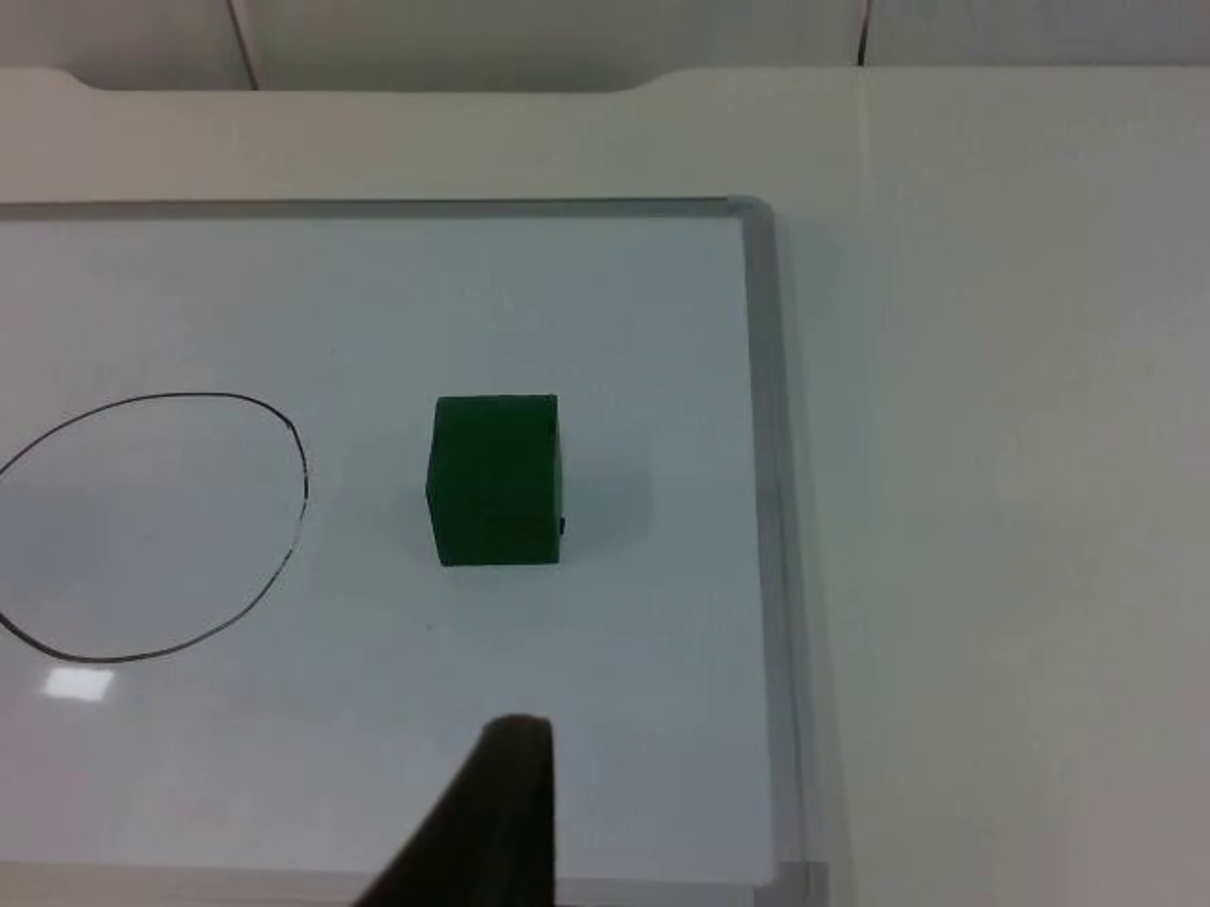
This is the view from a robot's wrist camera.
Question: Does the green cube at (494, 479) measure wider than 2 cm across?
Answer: Yes.

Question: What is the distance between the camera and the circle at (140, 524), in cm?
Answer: Looks like 49.8 cm.

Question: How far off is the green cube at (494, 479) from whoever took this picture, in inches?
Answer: Looks like 17.3 in.

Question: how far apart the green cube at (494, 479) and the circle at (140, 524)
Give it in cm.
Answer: They're about 16.8 cm apart.

